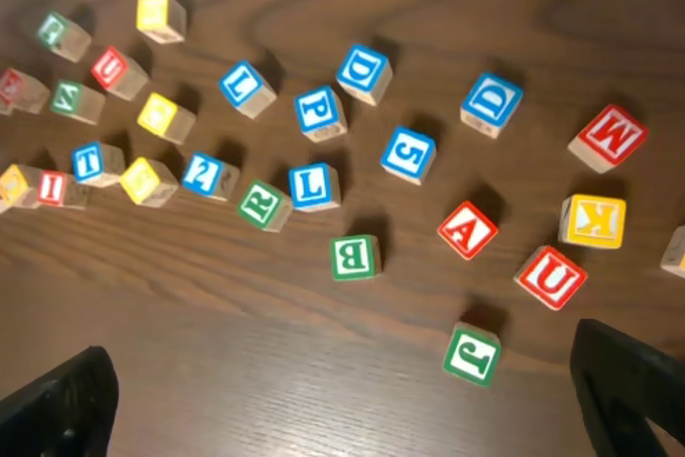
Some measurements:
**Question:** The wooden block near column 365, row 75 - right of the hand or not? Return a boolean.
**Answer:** True

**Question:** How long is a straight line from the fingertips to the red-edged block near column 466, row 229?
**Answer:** About 0.225 m.

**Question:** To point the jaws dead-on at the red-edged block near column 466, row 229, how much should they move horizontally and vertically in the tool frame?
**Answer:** Right 0.091 m and down 0.068 m.

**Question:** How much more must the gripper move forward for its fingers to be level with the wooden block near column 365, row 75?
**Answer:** About 0.268 m.

